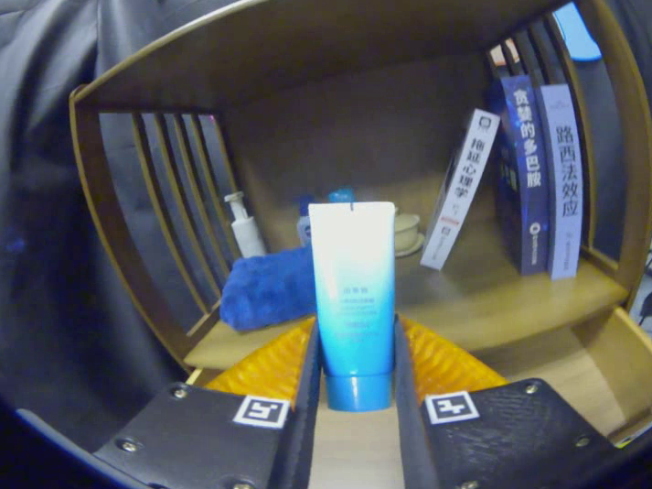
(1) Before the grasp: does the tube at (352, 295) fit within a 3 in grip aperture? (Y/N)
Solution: Y
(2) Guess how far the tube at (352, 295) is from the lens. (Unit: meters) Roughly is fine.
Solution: I'd estimate 0.12 m.
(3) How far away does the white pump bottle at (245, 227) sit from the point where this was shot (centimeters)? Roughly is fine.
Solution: The depth is 49 cm.
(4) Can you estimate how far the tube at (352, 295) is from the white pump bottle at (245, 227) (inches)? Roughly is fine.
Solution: About 17 in.
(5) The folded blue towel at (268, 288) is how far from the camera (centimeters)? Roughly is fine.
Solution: The depth is 35 cm.
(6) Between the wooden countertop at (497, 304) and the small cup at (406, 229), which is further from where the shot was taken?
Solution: The small cup, it's more distant.
